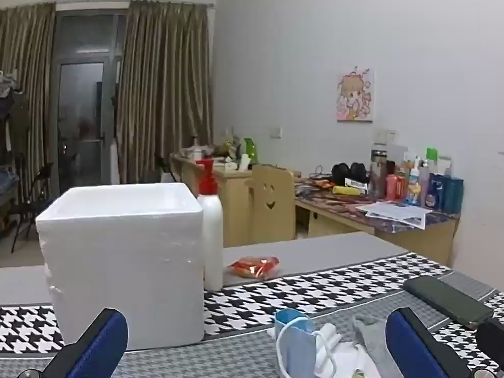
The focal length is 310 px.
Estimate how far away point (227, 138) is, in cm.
337.5
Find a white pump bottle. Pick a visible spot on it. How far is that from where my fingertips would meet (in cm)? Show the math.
Where the fingertips would meet: pixel (255, 300), depth ≈ 13.1 cm
White pump bottle: pixel (211, 235), depth ≈ 44.6 cm
Ahead = object depth - fingertip depth = 44.6 - 13.1 = 31.5 cm
Right of the fingertips ≈ -6.3 cm
Down from the fingertips ≈ -1.0 cm
Distance = sqrt(ahead^2 + right^2 + down^2) = sqrt(31.5^2 + (-6.3)^2 + (-1.0)^2) = 32.1 cm
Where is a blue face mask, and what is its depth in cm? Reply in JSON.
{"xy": [298, 353], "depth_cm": 23.8}
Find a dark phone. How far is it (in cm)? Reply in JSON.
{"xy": [447, 299], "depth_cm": 41.9}
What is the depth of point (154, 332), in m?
0.318
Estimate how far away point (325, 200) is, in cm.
121.4
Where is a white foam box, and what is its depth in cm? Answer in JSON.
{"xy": [123, 262], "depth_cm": 28.6}
